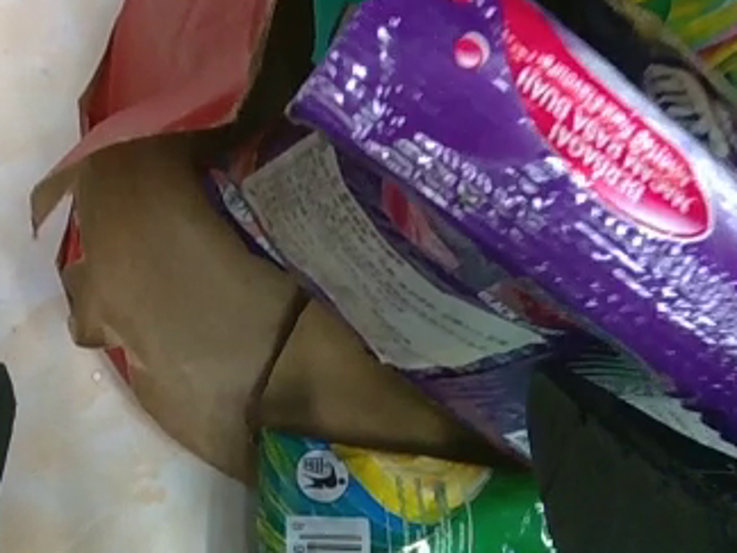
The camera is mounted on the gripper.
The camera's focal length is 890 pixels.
depth difference (the surface at (253, 312) farther than the surface at (642, 230)) (centimeters):
10
depth order the surface at (601, 133) vs the surface at (48, 60) - farther:
surface at (48, 60)
camera range gap the surface at (421, 353) over the surface at (624, 538) (centimeters):
4
